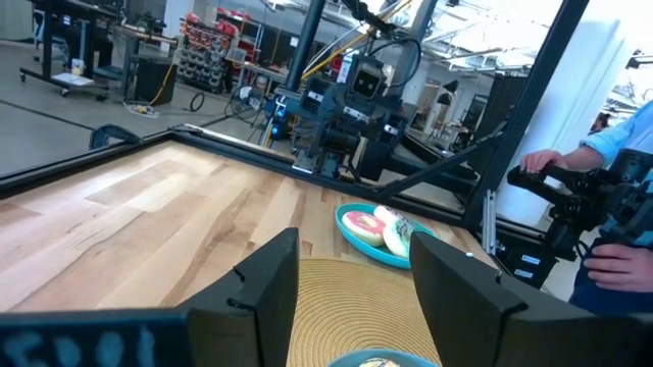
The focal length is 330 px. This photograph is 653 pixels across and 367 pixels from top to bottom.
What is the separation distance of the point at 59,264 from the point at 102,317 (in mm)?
310

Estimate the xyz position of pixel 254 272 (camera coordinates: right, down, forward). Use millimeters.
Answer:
(-16, 19, 73)

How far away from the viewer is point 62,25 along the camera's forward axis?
298.4 cm

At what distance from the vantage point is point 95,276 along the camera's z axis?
26.8cm

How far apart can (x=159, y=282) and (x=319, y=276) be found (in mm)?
153

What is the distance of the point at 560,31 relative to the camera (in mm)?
613

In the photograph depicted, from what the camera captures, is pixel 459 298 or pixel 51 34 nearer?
pixel 459 298

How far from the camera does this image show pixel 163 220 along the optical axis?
35.9 centimetres

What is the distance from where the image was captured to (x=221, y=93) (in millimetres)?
3973

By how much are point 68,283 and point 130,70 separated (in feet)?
12.213

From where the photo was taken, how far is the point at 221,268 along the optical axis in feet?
1.060

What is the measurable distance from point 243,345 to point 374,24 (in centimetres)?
65.2

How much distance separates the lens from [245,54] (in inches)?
145.96

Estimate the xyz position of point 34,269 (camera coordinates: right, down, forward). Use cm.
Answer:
(-23.2, 6.5, 25.7)

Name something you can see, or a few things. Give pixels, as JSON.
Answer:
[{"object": "person", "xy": [610, 273]}]

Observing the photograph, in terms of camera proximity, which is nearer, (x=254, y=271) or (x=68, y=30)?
(x=254, y=271)

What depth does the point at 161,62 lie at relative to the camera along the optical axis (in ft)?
10.965

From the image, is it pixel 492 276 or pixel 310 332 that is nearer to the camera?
pixel 492 276
